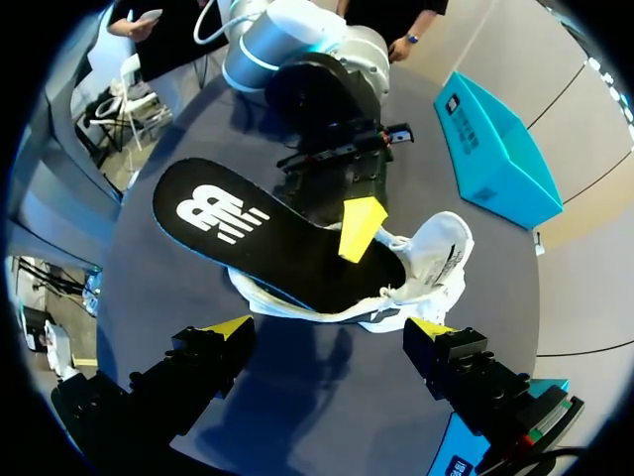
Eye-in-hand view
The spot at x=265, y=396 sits 8.0 inches from the camera.
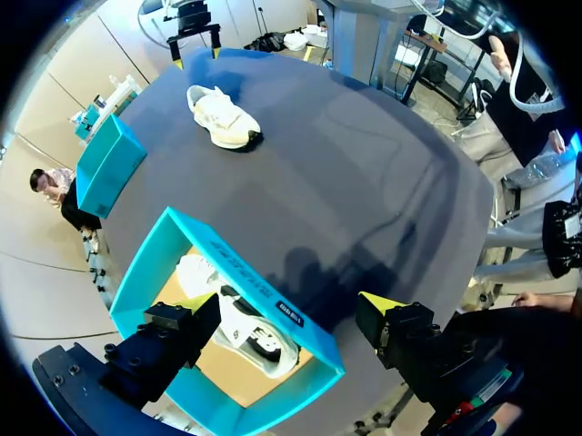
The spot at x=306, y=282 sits 14.2 inches from the camera.
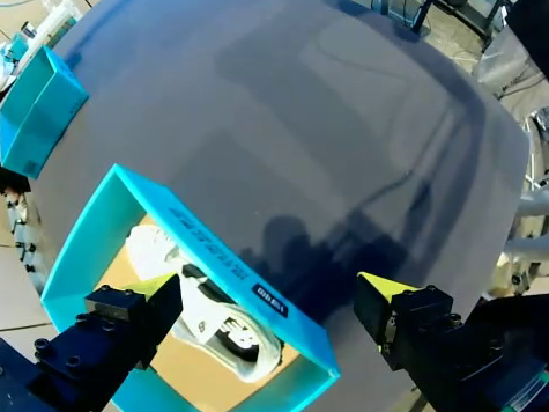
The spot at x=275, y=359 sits 10.5 inches from the camera.
